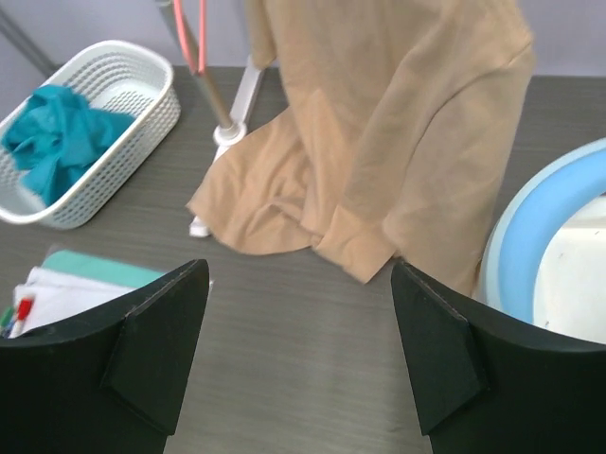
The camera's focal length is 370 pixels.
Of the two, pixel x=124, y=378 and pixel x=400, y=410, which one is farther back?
pixel x=400, y=410
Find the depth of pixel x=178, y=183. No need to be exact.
619 mm
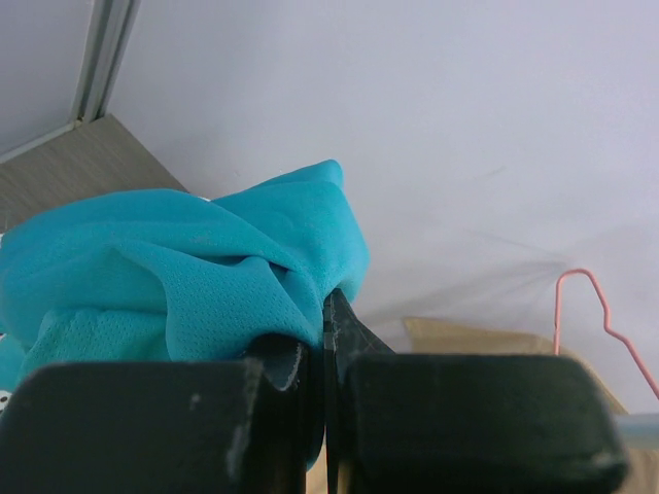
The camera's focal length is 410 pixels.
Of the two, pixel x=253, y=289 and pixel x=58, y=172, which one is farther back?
pixel x=58, y=172
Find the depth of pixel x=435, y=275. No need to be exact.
500 mm
